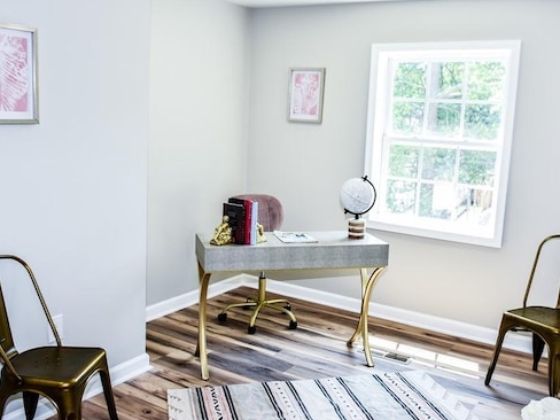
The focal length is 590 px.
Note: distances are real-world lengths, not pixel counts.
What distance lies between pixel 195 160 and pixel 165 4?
1.15 meters

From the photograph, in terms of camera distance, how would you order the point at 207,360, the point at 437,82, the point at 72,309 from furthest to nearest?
1. the point at 437,82
2. the point at 207,360
3. the point at 72,309

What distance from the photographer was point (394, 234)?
4462mm

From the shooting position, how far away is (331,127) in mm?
4662

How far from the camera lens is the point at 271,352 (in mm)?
3819

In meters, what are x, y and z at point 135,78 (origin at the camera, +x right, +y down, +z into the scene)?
(-0.77, -0.70, 3.20)

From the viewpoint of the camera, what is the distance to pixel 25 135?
2679 millimetres

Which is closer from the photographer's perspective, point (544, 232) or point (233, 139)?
point (544, 232)

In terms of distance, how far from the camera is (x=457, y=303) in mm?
4245

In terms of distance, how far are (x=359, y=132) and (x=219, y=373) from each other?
2098 millimetres

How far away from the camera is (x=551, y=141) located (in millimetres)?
3784

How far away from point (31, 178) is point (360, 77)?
2604mm

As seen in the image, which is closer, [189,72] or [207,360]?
[207,360]

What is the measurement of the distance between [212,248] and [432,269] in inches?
71.4

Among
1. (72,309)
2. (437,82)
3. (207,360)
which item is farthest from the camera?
(437,82)

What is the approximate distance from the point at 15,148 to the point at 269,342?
6.84 ft

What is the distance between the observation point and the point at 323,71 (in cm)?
462

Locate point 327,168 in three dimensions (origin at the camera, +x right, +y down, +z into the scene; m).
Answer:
(0.38, -0.33, 4.72)

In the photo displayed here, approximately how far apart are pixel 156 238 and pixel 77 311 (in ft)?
4.33

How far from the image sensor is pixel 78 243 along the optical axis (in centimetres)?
300

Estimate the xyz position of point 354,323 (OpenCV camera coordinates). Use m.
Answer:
(0.55, 0.84, 4.42)

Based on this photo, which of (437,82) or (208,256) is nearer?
(208,256)

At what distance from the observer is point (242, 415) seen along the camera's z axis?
9.89 feet
